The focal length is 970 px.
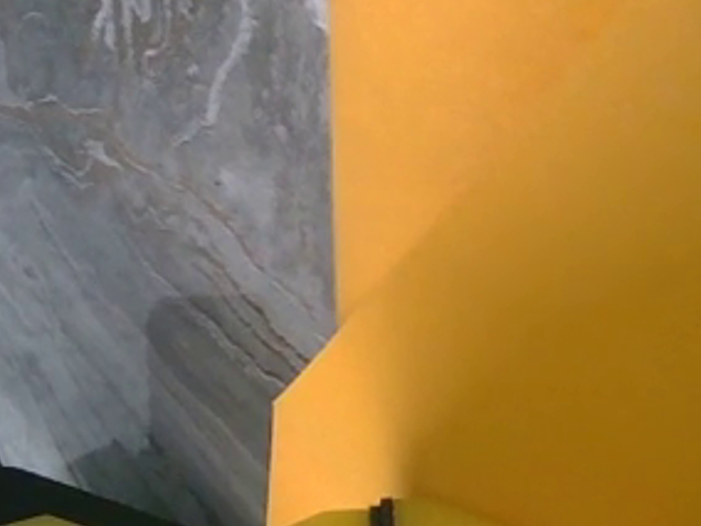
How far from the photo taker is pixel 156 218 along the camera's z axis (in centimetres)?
14.3

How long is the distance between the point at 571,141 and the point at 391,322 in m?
0.027

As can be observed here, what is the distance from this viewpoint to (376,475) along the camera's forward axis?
3.80 inches

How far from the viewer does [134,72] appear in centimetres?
13.6

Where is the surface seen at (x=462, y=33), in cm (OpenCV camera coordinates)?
(0.9, -1.9, 7.8)

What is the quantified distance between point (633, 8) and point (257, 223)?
66 mm

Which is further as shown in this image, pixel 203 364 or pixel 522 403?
pixel 203 364

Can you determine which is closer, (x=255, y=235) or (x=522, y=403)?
(x=522, y=403)

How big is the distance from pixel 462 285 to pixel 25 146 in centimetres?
12.3

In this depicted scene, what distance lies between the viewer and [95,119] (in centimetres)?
15.1

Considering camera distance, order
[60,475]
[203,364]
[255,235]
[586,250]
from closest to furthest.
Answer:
[586,250] → [255,235] → [203,364] → [60,475]

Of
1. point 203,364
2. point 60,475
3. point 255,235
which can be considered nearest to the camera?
point 255,235

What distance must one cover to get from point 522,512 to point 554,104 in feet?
0.114

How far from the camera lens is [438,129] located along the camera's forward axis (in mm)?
84

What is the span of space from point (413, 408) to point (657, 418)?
26 mm

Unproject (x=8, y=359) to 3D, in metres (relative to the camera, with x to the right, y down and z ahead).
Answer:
(-0.080, 0.022, 0.229)

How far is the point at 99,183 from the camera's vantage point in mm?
157

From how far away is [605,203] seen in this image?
2.68 inches

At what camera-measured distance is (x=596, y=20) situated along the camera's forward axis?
68mm

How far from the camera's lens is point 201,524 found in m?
0.163

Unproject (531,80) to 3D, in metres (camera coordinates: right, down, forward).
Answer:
(0.014, -0.014, 0.074)

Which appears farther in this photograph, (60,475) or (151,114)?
(60,475)

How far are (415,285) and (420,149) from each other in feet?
0.040
